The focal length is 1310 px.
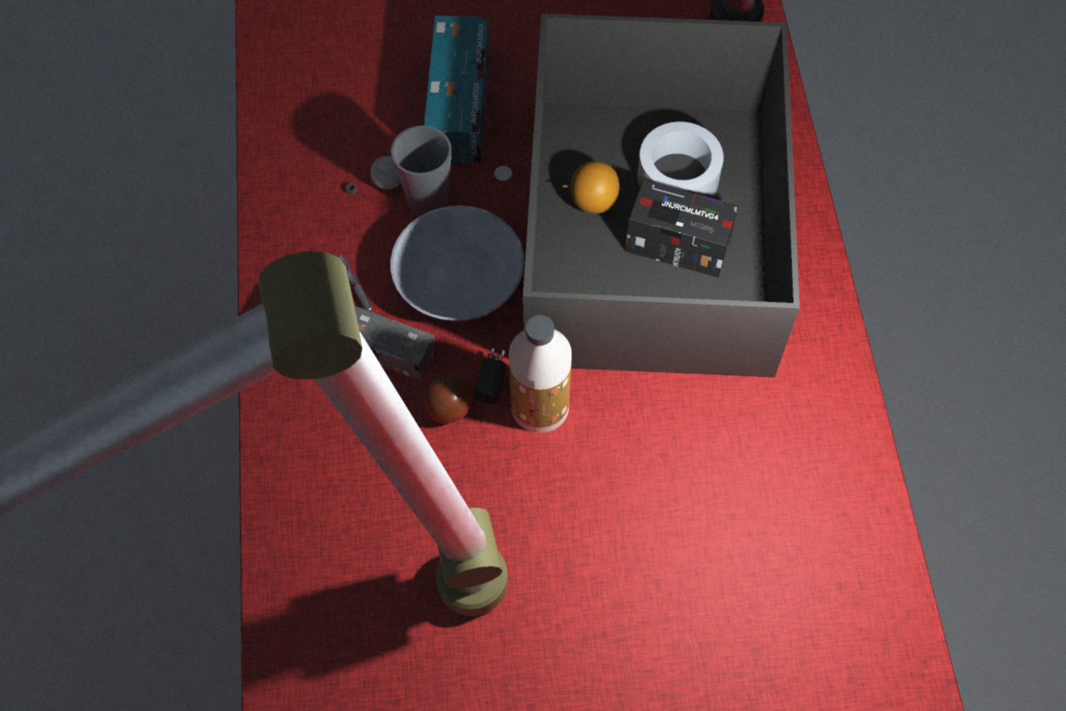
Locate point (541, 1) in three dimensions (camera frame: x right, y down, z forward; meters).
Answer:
(0.012, -0.497, 1.844)

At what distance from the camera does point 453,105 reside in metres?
1.680

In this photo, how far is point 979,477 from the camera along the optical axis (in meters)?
2.419

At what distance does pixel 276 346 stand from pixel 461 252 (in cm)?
81.9

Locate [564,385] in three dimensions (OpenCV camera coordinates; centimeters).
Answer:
(3.5, 3.3, 145.7)

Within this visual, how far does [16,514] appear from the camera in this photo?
2397mm

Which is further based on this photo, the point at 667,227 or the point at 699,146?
the point at 699,146

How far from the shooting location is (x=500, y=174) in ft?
5.604

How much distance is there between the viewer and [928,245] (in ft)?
8.691

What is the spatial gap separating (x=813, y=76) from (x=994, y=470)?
952mm

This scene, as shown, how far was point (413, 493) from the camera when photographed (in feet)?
3.710

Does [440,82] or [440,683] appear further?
[440,82]

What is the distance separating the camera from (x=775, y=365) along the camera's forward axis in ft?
5.067

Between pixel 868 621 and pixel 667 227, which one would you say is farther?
pixel 667 227

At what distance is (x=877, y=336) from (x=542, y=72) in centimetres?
122.0

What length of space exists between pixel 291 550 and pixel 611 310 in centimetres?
44.9

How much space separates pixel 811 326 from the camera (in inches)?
63.20
